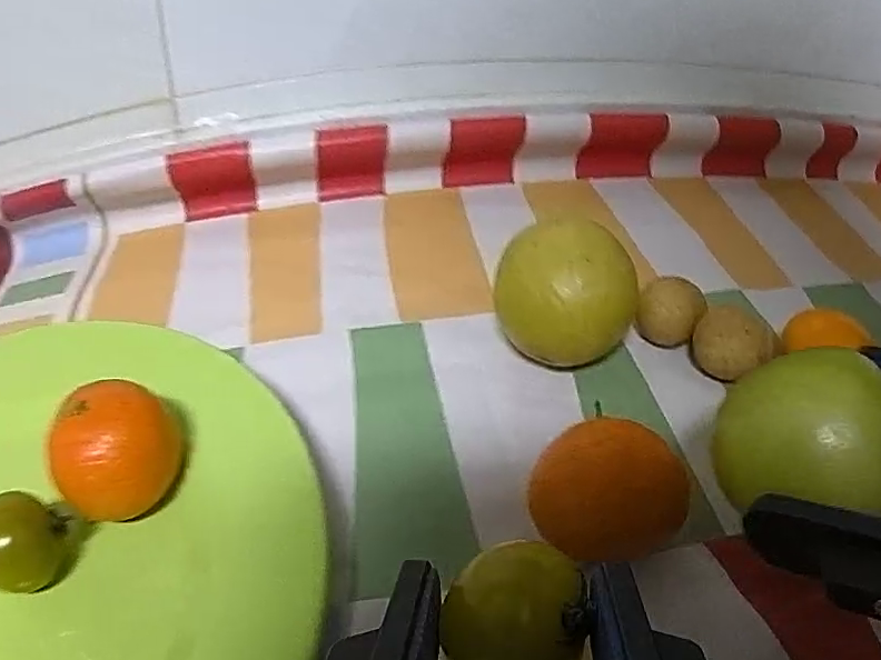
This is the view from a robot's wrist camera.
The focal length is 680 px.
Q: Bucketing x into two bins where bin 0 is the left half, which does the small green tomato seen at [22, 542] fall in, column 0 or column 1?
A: Column 0.
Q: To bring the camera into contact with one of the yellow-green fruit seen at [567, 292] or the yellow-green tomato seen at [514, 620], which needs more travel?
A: The yellow-green fruit.
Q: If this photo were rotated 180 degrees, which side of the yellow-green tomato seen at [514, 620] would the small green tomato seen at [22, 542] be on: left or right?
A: Right.
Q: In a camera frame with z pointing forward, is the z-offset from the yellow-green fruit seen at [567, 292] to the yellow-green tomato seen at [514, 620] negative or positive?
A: Negative.
